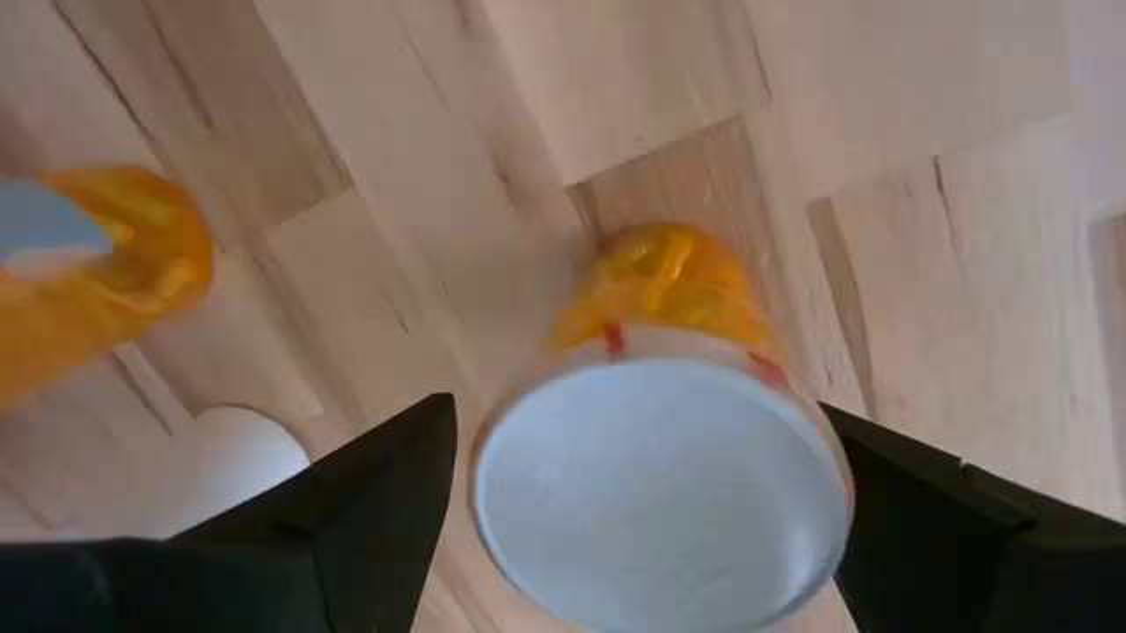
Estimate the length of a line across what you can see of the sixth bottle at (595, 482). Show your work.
True size: about 4.3 cm
Opposite edges: (484, 544), (787, 377)
Size in pixels = sqrt((787 - 484)^2 + (544 - 377)^2) = 346 px
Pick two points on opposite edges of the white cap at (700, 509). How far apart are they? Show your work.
True size: about 4.4 cm
Opposite edges: (487, 438), (839, 556)
Size in pixels = sqrt((839 - 487)^2 + (556 - 438)^2) = 371 px
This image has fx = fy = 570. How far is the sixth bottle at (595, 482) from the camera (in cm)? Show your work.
Distance = focal length * true size / size in pixels = 570 * 4.3 / 346 = 7.1 cm
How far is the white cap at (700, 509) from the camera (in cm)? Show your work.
Distance = focal length * true size / size in pixels = 570 * 4.4 / 371 = 6.8 cm
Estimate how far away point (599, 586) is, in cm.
7.3
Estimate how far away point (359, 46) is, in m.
0.12
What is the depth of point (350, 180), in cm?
12.8
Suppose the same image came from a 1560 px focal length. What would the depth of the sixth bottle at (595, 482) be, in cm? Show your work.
Distance = focal length * true size / size in pixels = 1560 * 4.3 / 346 = 19.4 cm
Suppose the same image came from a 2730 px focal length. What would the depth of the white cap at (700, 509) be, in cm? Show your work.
Distance = focal length * true size / size in pixels = 2730 * 4.4 / 371 = 32.4 cm
